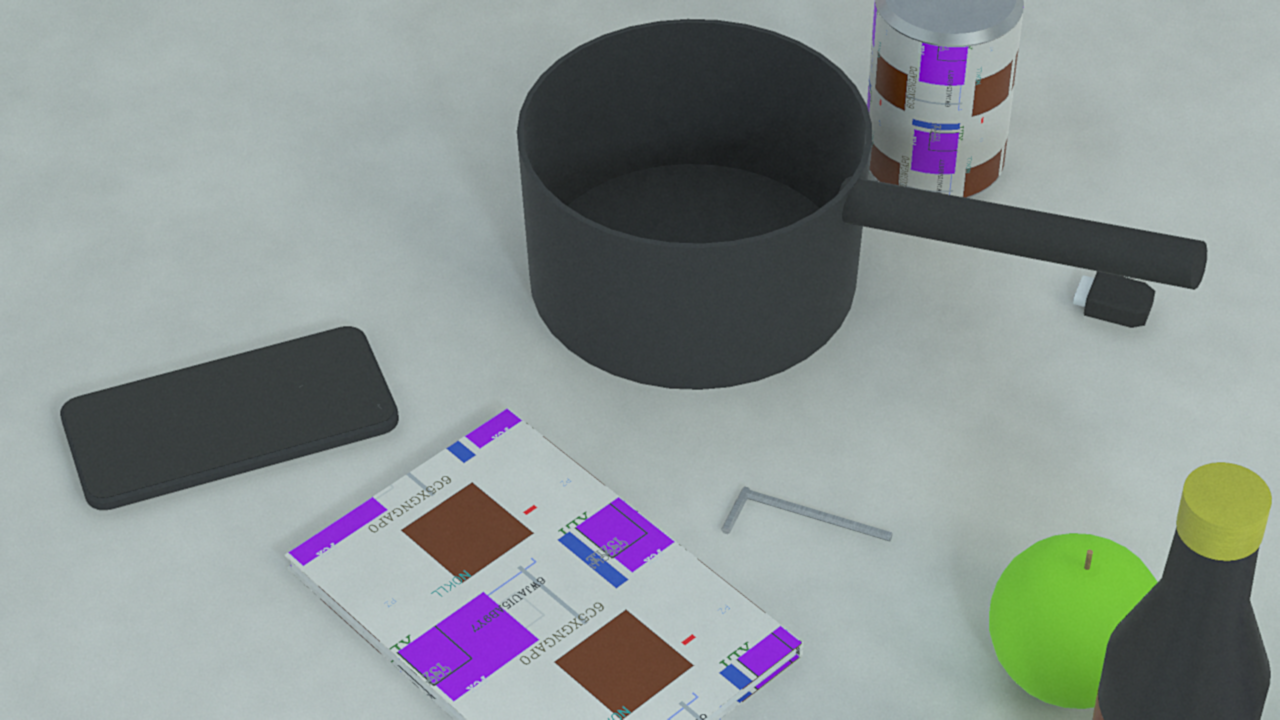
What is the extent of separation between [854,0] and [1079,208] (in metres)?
0.207

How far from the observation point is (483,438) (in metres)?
1.196

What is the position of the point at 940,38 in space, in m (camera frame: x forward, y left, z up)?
(1.248, -0.147, 0.157)

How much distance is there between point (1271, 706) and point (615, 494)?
30.4 centimetres

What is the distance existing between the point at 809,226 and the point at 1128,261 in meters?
0.147

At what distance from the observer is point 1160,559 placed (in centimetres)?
115.4

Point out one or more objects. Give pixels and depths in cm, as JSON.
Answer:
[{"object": "hex key", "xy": [800, 511], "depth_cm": 117.1}, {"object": "book", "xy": [538, 592], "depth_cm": 113.0}]

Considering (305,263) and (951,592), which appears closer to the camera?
(951,592)

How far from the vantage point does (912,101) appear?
1278 millimetres

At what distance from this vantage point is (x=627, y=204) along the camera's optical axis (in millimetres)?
1320

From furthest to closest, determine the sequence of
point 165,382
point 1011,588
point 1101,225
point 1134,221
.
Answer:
point 1134,221 → point 165,382 → point 1101,225 → point 1011,588

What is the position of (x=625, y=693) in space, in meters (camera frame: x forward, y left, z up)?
(1.090, 0.006, -0.142)

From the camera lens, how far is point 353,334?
1.248 m

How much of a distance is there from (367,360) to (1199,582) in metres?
0.484

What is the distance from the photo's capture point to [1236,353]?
124.6 cm

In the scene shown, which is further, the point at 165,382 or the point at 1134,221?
the point at 1134,221

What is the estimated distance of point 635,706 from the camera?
3.559 feet

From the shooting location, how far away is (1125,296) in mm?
1257
